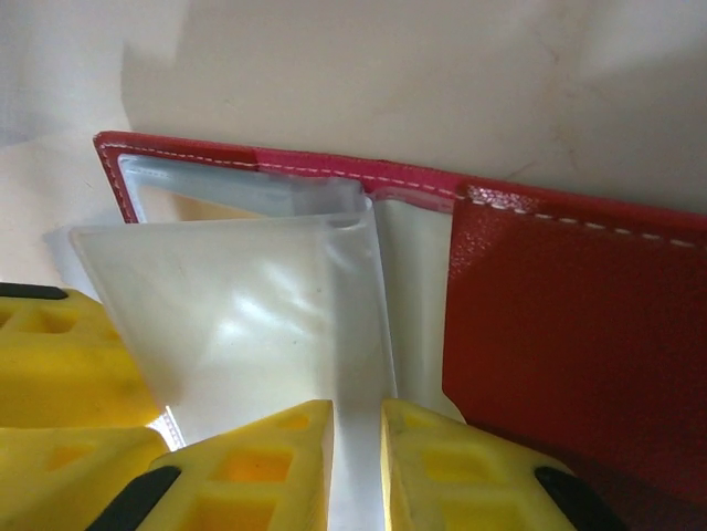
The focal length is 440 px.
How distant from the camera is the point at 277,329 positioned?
8.5 cm

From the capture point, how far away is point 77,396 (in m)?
0.097

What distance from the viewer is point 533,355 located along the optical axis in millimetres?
68

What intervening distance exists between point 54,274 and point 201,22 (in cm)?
19.0

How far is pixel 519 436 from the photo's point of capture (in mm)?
76

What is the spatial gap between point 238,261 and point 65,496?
4.4cm

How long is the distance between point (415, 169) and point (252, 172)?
0.113 feet

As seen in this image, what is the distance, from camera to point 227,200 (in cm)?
9.0

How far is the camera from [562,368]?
0.066 metres

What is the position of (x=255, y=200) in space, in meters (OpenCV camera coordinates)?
(-0.019, -0.013, 0.085)

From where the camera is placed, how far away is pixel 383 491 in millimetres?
94

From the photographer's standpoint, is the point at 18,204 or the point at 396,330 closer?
the point at 396,330

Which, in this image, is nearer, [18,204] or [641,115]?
[641,115]

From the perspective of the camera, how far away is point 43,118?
141 mm

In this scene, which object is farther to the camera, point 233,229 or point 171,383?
point 171,383

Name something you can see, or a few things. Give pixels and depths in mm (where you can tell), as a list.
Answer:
- red cover (562, 321): 63 mm
- clear sleeve (365, 332)

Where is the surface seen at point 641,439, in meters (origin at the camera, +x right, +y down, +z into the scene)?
(0.043, 0.026, 0.064)

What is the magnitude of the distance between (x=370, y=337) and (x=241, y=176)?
0.040 meters
